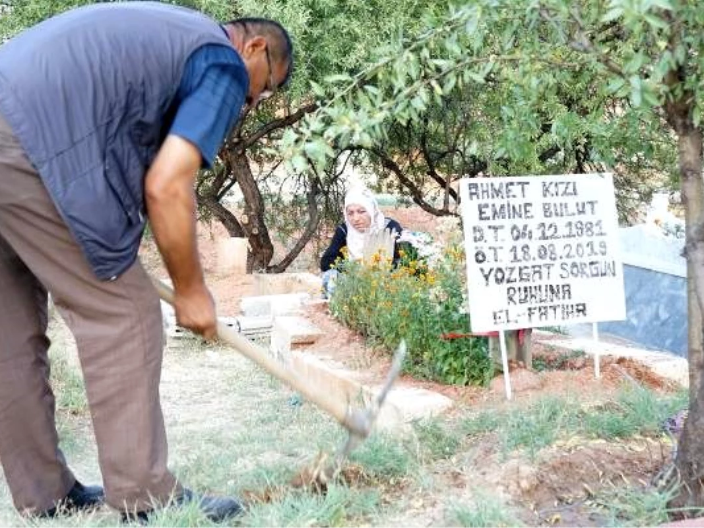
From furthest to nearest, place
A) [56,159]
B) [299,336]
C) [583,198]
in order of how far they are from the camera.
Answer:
[299,336] → [583,198] → [56,159]

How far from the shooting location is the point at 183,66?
3.00 meters

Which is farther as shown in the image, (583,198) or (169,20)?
(583,198)

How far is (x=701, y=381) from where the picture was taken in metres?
3.11

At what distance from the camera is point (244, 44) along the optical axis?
3.18 meters

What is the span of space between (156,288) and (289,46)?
87 cm

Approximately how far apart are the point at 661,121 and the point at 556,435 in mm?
1458

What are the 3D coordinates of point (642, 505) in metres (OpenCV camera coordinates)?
(0.87, 0.73, 3.09)

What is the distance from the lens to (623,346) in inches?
282

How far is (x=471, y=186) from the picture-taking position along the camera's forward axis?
5.32 meters

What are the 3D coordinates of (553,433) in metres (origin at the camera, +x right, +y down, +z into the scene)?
(0.75, 0.63, 3.80)

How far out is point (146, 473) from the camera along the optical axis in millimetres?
3152

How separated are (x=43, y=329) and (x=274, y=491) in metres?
0.96

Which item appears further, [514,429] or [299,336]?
[299,336]

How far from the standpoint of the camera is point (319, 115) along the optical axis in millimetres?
3387

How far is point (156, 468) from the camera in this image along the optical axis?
3.18 meters

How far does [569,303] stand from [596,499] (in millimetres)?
2280

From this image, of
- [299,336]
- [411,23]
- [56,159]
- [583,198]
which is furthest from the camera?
[411,23]

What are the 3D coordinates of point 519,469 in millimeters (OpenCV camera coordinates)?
(561, 688, 3436)

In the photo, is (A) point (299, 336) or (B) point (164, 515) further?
(A) point (299, 336)

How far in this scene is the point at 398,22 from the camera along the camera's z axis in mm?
9315

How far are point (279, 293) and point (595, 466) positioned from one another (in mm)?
6979

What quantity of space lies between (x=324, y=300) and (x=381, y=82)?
439 centimetres
